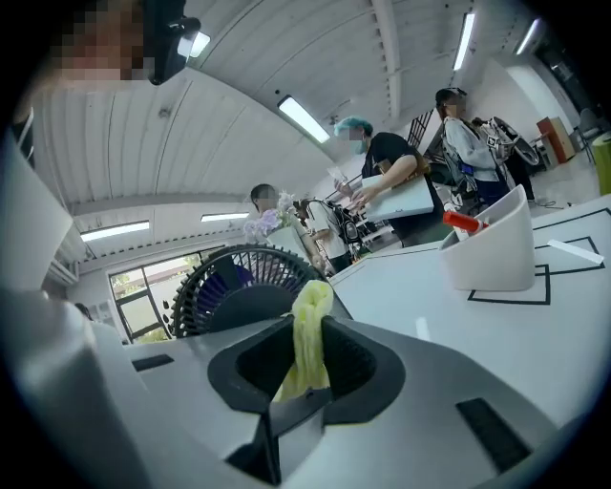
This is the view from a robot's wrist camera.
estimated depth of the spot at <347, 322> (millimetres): 86
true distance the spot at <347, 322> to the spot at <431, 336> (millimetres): 125
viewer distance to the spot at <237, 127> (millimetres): 1509
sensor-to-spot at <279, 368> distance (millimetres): 79
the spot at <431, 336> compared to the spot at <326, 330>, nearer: spot at <326, 330>
